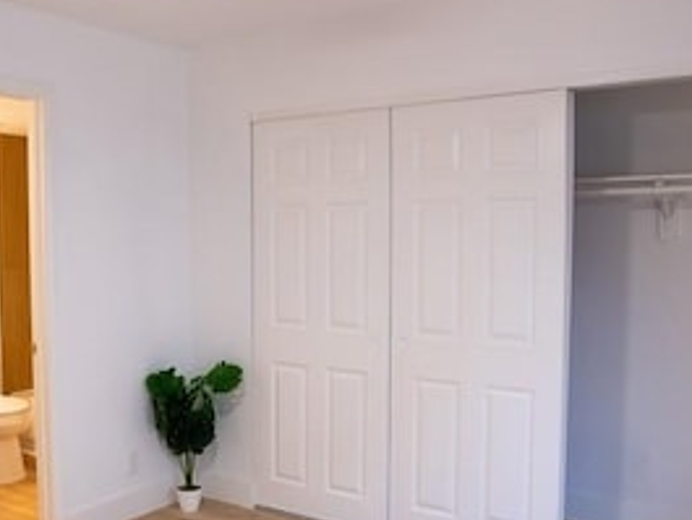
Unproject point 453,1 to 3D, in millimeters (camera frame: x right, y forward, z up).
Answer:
(457, 3514, 1137)

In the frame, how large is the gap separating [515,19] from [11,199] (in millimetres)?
3529

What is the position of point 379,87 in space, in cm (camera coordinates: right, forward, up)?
(15, 371, 81)

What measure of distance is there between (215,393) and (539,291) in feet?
5.95

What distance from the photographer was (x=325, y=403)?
3.98 metres

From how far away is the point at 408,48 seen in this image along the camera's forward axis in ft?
11.9

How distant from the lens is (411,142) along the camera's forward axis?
3.66 m

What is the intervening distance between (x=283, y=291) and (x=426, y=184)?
96cm

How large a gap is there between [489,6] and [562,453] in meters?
1.93

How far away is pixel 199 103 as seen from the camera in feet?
14.0

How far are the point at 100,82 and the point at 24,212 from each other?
1.87 m

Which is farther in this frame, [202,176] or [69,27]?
[202,176]

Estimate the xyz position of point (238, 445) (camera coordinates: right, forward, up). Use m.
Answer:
(-0.60, 4.26, -1.02)

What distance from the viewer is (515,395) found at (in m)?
3.49

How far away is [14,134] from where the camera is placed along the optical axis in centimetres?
512

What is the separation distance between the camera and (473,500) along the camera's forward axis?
11.8ft

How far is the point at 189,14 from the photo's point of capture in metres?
3.60

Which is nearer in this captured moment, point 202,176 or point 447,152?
point 447,152

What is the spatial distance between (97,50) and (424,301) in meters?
1.99

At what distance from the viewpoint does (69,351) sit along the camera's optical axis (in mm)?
3652
